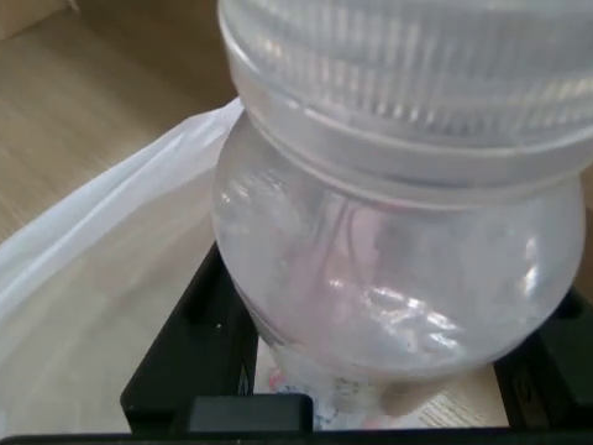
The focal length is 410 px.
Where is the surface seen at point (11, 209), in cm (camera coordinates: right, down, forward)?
(-21.1, -1.0, 31.5)

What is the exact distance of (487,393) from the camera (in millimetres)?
252

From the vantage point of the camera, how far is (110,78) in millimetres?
383

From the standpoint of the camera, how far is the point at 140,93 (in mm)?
373

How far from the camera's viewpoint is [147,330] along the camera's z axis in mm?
273

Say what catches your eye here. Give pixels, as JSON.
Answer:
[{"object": "bottle", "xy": [403, 247]}]

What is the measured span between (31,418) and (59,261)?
9.7 cm

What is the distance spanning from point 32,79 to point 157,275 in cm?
24.0

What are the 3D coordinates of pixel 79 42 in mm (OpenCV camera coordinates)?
(-210, -176, 408)

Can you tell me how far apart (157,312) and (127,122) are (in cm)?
17.3

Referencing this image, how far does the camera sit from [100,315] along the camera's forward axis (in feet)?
0.895

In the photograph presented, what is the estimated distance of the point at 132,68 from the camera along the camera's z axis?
1.277 ft

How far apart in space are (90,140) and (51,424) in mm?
214

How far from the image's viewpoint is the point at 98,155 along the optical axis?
0.339 meters

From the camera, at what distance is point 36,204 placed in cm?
31.7

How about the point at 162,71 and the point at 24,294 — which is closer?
the point at 24,294
